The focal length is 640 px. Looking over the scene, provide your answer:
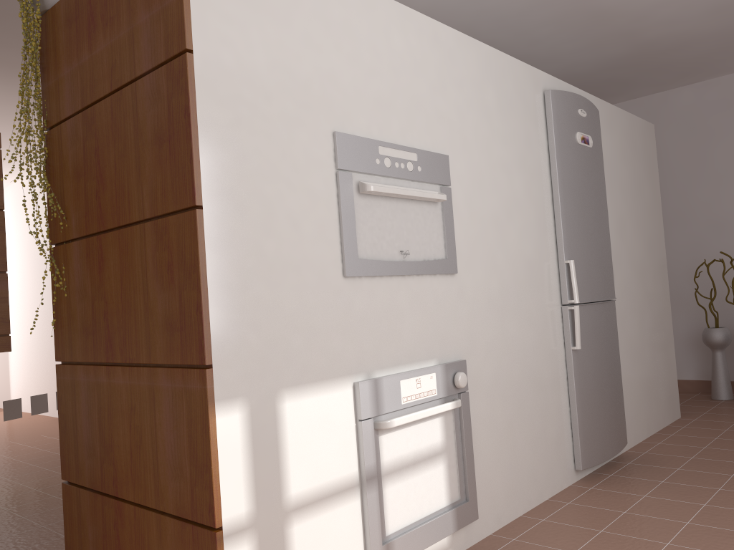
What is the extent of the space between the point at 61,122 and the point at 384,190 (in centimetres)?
111

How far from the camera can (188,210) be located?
1650 mm

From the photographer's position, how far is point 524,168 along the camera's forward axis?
2902 millimetres

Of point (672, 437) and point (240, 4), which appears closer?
point (240, 4)

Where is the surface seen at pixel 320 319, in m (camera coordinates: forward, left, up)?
(1.88, 0.14, -0.13)

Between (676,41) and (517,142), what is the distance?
2.12 meters

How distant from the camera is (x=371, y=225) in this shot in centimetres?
207

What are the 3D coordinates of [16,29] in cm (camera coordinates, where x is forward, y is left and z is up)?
(335, 185, 130)

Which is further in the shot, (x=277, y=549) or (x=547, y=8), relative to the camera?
(x=547, y=8)

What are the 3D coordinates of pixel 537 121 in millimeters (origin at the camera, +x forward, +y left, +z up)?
(3038, -814, 735)

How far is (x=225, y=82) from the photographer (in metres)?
1.69

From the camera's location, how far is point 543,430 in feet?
9.31

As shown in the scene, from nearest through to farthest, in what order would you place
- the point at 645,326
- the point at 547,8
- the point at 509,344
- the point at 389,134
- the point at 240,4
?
the point at 240,4, the point at 389,134, the point at 509,344, the point at 547,8, the point at 645,326

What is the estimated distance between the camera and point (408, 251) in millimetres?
2205

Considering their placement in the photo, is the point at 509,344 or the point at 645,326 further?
the point at 645,326

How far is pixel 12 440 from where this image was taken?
524 cm

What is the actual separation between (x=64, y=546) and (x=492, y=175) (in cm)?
238

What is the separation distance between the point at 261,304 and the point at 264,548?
639 mm

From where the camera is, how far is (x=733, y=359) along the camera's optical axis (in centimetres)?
499

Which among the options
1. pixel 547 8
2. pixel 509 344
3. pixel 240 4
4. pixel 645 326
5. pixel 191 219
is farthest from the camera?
pixel 645 326

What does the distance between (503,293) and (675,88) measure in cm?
361

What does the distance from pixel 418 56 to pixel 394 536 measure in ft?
5.51

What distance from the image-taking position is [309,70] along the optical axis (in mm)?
1926
